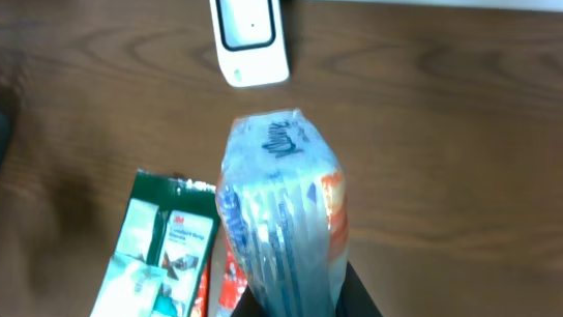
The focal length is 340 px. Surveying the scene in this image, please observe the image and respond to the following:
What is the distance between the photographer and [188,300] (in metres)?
0.432

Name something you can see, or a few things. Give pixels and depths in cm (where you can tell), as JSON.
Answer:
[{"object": "white scanner", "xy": [248, 33], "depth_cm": 43.9}, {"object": "clear-wrapped pack", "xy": [280, 221]}]

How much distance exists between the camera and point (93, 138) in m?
0.519

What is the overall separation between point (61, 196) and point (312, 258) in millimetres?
553

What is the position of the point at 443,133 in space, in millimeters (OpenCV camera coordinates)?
(219, -34, 443)

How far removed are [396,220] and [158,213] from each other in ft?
1.052

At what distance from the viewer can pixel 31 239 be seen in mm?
504

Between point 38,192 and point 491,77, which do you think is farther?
point 38,192

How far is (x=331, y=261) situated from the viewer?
70 mm

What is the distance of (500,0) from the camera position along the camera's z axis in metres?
0.445

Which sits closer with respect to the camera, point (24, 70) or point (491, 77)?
point (491, 77)

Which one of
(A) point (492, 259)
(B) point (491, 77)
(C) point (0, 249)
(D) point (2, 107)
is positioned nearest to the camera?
(A) point (492, 259)

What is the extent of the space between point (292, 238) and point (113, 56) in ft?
1.874

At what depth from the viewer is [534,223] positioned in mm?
404

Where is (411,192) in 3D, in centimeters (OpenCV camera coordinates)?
(17.2, 4.4, 43.5)

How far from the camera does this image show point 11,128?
54.4cm

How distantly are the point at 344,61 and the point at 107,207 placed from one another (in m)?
0.402

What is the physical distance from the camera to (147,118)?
512 mm
